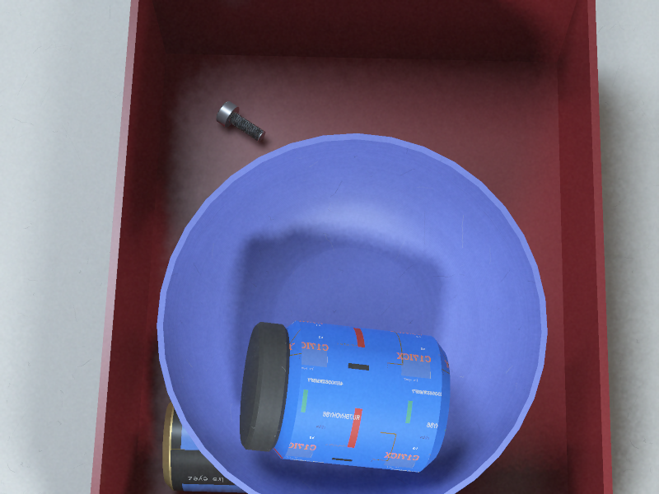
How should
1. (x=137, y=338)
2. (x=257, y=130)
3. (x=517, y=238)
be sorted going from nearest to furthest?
(x=517, y=238) → (x=137, y=338) → (x=257, y=130)

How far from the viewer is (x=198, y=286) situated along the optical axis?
0.740m

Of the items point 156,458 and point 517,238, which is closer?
point 517,238

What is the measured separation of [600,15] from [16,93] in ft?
1.249

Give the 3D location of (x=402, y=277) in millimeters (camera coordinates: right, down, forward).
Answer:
(39, 16, 766)

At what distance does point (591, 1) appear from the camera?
801 millimetres

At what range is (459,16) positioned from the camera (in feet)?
2.833

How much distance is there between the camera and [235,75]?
3.010 ft

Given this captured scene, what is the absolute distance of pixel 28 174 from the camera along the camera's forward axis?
2.951ft

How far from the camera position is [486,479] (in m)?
0.832

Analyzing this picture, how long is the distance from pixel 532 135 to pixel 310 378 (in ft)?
0.944

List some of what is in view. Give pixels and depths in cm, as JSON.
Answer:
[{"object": "jar", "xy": [344, 395], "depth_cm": 68.8}]

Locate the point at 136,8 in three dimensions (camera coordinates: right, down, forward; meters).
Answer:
(-0.108, -0.133, 0.802)

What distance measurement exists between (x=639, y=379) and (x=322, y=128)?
0.249 metres

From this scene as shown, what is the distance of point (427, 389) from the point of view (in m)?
0.697

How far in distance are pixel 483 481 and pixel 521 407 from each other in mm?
124

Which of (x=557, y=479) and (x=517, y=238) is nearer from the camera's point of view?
(x=517, y=238)

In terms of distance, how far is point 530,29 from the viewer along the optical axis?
87.7cm
